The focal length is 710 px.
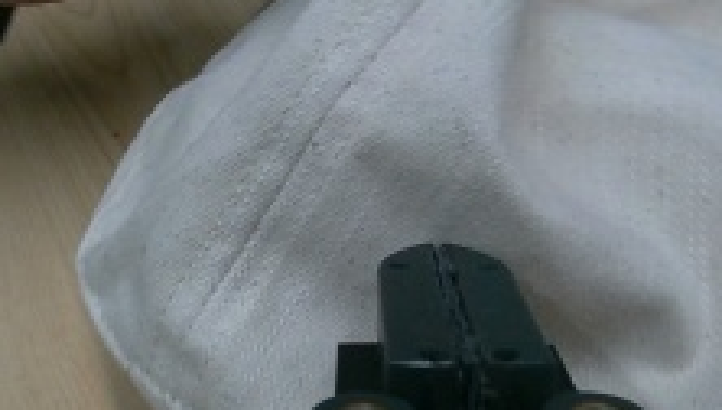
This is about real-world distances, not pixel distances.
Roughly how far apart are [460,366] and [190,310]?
2.01 inches

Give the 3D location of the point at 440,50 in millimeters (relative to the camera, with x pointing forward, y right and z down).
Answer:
(106, 12, -23)

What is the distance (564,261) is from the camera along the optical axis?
0.361 ft

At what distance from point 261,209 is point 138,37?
0.480 feet

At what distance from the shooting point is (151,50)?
0.227 meters

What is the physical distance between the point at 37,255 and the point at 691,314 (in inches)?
5.66

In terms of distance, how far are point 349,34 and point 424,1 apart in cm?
1.3

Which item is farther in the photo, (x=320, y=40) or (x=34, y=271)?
(x=34, y=271)

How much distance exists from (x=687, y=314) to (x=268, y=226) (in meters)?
0.068

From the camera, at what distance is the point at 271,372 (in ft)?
0.360

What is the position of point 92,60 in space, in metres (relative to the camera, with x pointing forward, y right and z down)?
(0.226, -0.084, -0.045)

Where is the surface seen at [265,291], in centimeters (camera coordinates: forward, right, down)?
(11.1, -1.5, 1.4)

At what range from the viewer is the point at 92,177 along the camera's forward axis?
0.188 metres

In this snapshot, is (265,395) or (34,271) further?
(34,271)

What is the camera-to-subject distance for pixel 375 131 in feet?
0.338

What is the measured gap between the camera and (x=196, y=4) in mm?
244

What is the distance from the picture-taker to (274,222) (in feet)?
0.358

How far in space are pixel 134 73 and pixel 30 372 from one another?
104 mm

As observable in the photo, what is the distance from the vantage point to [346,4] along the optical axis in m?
0.110

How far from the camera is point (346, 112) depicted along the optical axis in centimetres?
10.5

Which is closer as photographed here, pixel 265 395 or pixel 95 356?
pixel 265 395
